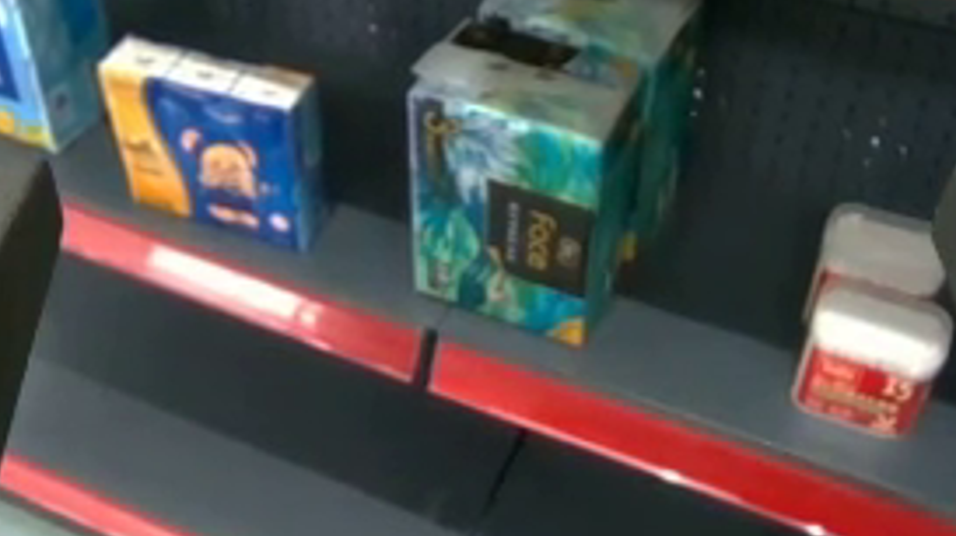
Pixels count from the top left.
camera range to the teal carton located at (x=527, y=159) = 702 millimetres
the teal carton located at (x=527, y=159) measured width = 143 millimetres
